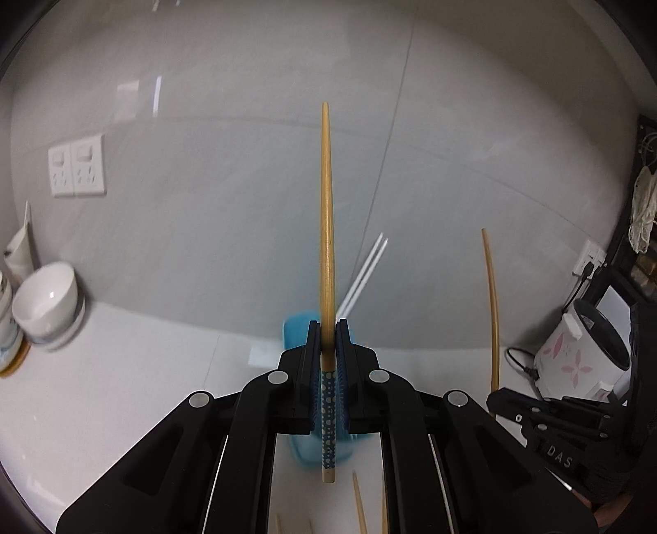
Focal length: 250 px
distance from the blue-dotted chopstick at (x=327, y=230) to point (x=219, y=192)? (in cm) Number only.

21.1

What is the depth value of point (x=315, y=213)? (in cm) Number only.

30.3

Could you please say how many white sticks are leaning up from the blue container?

There are two white sticks.

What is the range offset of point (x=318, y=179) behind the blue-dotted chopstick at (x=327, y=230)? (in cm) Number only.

14.7

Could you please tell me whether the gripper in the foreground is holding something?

Yes, it is holding a wooden chopstick.

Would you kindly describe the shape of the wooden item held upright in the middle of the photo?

It is a long, thin stick that tapers toward the top.

